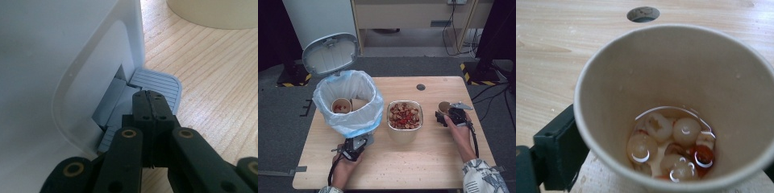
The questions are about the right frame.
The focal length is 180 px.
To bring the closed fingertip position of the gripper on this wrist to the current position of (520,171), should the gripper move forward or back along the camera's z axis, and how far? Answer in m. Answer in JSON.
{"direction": "back", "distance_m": 0.062}

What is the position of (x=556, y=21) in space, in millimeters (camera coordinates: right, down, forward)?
(-134, -114, 270)

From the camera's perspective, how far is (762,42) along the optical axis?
0.655 feet

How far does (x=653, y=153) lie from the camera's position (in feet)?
0.372

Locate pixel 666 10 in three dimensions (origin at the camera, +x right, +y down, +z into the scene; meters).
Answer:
(0.033, -0.131, 0.265)

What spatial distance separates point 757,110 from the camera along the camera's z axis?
0.077 meters

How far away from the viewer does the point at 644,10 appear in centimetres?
27.4

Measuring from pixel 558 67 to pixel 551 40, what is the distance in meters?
0.062

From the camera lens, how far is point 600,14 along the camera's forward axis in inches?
10.73

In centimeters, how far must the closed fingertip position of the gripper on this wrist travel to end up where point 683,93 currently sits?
2.1

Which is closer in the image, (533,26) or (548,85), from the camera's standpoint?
(548,85)

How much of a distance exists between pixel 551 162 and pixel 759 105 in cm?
8.8

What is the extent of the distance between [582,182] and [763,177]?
4.82 inches

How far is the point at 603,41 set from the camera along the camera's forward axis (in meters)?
0.227

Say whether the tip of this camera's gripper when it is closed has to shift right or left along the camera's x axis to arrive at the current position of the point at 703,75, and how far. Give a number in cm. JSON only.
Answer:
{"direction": "right", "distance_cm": 2.2}

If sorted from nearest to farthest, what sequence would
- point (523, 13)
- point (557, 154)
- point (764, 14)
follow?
point (557, 154) < point (764, 14) < point (523, 13)

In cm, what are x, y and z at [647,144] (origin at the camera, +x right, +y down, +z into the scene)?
(0.2, 3.2, 11.7)

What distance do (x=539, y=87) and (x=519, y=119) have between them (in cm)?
3.7

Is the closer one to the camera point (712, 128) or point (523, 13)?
point (712, 128)

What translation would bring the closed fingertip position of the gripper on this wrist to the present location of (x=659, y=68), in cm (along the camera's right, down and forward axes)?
(-0.4, -2.4, -0.5)

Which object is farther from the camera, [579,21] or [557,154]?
[579,21]

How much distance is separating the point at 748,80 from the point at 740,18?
202 mm

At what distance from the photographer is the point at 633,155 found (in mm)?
112

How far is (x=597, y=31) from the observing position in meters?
0.243

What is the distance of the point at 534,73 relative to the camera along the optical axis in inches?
7.82

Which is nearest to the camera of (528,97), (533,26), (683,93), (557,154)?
(557,154)

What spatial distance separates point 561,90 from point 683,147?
13.2 cm
